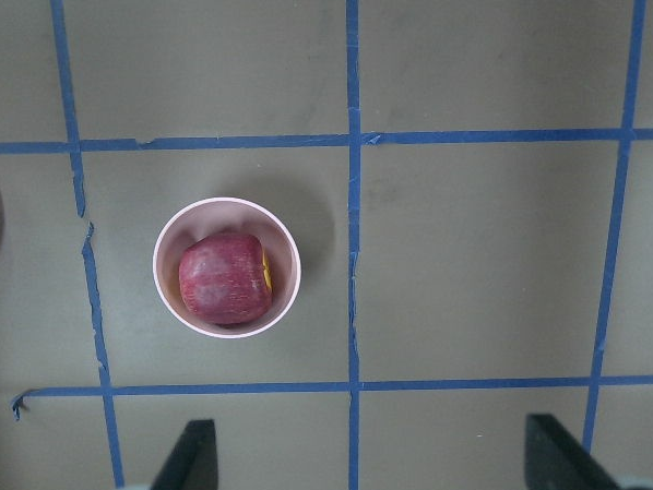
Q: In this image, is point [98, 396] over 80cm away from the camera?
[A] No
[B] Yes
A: [A]
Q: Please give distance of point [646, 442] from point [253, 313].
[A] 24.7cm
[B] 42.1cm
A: [B]
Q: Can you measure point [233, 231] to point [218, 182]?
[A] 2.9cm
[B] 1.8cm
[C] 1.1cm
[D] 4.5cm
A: [D]
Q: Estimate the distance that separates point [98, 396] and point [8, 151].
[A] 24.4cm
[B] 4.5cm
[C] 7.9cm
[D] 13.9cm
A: [A]
